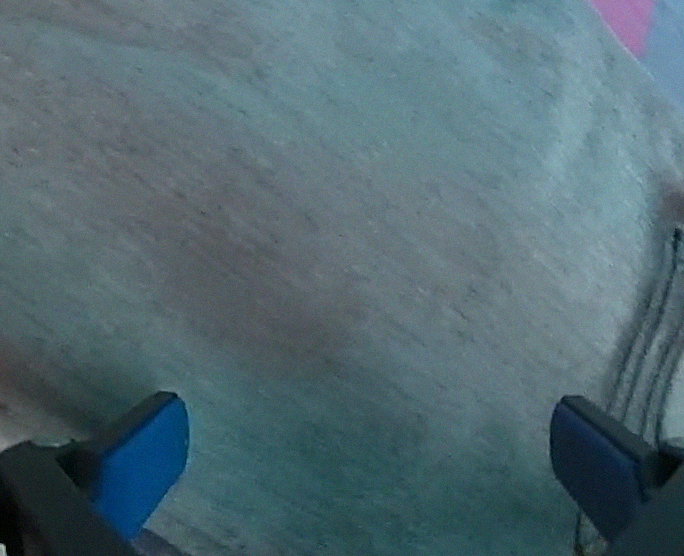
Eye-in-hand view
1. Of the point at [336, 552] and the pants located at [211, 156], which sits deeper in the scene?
pants located at [211, 156]
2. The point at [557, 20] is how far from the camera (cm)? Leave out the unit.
29.2
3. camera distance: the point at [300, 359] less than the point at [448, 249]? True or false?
True.
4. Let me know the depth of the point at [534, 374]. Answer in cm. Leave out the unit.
21.0
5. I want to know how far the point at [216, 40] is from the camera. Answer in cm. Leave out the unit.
22.3
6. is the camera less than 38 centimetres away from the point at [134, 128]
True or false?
True.
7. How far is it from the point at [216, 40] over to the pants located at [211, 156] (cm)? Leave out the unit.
4.8
